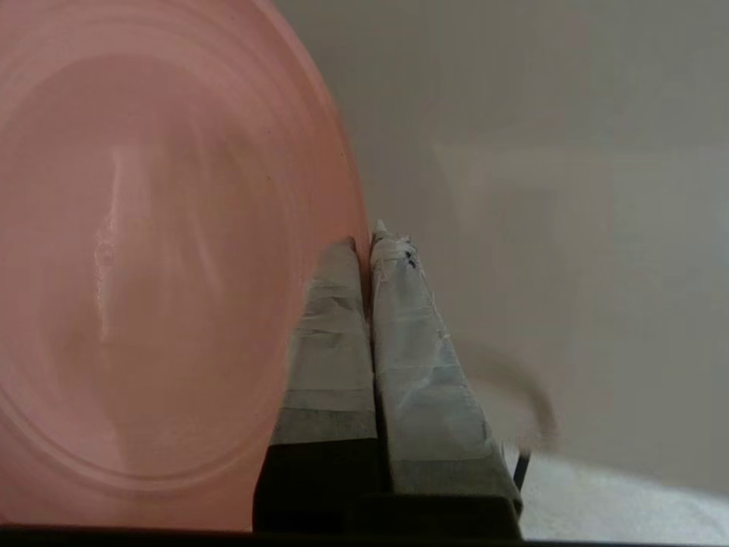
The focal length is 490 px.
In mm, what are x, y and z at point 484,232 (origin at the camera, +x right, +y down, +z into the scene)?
(46, -16, 197)

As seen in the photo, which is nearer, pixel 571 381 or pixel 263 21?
pixel 263 21

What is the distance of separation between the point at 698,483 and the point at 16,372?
262mm

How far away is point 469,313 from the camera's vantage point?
0.660 feet

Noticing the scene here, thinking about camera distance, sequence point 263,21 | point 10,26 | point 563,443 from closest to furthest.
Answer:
point 263,21 < point 10,26 < point 563,443

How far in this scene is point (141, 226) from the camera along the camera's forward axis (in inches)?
7.07

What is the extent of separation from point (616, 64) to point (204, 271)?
0.163 m

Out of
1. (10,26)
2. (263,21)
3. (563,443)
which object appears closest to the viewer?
(263,21)

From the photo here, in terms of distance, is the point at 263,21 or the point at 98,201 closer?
the point at 263,21

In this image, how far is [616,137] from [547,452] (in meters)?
0.121

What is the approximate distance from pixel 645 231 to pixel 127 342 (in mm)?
196

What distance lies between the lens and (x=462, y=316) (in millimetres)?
202

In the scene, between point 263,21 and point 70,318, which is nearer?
point 263,21

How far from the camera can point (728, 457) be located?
0.594 ft

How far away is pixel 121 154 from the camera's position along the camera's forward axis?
0.573ft

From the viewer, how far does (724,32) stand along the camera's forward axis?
16.8 centimetres

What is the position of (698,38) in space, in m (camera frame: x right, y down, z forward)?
(0.110, -0.078, 0.170)

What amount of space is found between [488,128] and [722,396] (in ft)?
0.411

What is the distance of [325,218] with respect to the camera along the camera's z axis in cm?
15.3

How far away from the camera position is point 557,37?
0.596 ft

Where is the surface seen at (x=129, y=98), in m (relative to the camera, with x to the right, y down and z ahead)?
(-0.083, -0.062, 0.167)

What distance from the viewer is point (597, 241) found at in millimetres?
186

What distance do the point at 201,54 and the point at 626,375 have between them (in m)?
0.187
